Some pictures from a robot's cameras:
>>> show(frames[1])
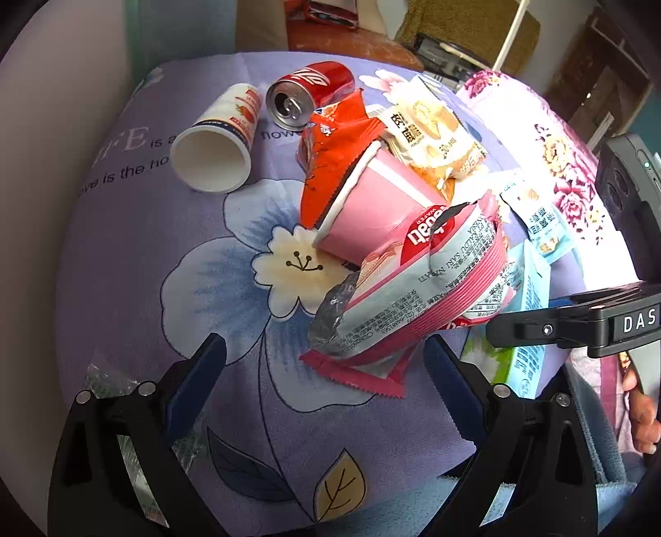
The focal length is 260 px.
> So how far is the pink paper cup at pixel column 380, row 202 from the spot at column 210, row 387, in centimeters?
11.1 cm
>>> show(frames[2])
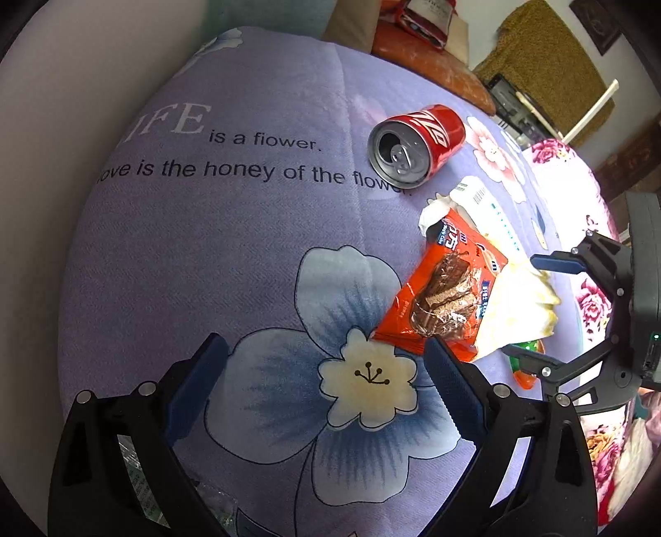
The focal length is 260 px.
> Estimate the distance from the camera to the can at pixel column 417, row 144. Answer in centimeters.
15.2 cm
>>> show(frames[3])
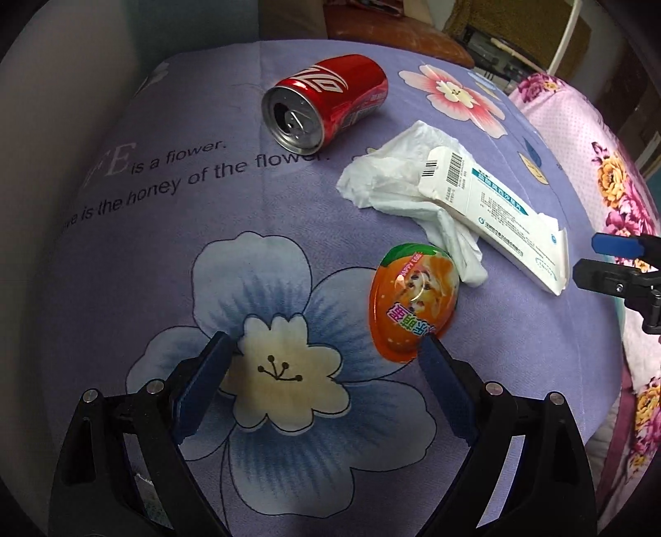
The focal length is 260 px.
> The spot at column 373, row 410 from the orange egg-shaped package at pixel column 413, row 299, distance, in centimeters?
6.1 cm
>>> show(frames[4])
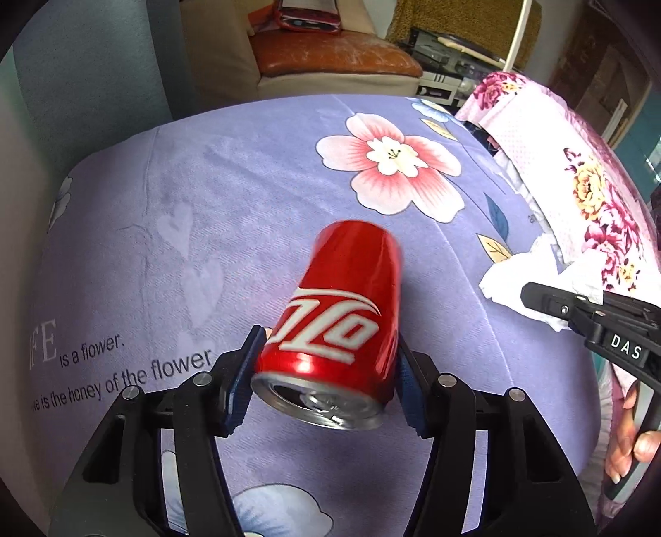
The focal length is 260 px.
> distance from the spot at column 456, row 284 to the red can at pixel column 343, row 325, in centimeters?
14.5 cm
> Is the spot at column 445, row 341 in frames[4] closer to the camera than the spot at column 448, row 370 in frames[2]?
no
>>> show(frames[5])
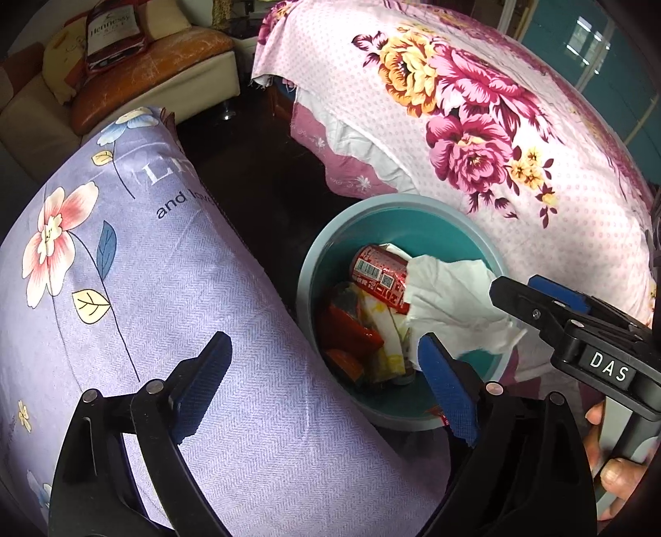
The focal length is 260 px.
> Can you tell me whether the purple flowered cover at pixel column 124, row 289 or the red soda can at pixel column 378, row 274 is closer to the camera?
the purple flowered cover
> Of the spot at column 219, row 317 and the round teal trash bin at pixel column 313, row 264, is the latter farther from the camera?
yes
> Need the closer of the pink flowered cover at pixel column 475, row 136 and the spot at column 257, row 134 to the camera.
the pink flowered cover at pixel column 475, row 136
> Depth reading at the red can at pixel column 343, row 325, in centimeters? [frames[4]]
8.2 cm
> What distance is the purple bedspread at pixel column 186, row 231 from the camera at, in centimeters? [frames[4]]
18.0 cm
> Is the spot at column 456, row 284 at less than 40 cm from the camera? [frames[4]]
yes
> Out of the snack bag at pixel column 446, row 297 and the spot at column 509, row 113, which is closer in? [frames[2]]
the snack bag at pixel column 446, row 297
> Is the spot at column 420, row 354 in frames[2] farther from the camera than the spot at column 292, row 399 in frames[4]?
yes
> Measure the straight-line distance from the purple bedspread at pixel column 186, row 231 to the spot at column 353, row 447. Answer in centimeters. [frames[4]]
19.9 cm
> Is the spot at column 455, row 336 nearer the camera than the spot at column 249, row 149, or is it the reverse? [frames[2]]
the spot at column 455, row 336
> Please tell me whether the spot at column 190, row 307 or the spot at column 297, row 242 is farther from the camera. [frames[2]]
the spot at column 297, row 242
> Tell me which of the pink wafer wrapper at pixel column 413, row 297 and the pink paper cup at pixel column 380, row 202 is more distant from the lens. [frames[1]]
the pink paper cup
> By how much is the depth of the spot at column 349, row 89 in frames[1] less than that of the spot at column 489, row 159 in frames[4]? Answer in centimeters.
5.3 cm
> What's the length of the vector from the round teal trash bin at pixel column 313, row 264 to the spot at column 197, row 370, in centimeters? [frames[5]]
15.4 cm
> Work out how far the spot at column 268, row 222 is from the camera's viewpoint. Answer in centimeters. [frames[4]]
19.3 cm
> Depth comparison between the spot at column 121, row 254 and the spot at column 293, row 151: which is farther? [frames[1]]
the spot at column 293, row 151
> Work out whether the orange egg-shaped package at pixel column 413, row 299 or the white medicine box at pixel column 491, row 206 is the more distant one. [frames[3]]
the white medicine box
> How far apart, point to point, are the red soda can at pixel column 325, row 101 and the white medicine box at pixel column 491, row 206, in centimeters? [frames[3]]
12.5 cm
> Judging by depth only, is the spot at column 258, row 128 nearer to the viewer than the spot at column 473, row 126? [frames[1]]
yes
